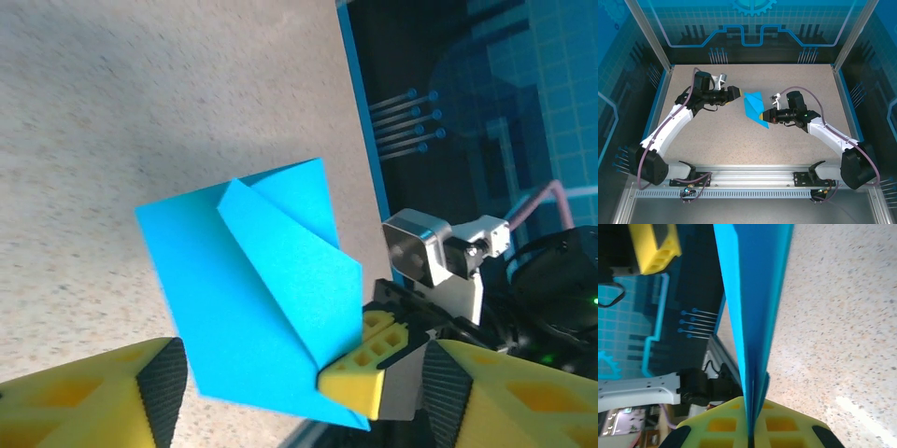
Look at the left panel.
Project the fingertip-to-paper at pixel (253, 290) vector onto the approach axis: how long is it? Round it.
Close to 8 cm.
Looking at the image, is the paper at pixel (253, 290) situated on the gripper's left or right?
The answer is left.
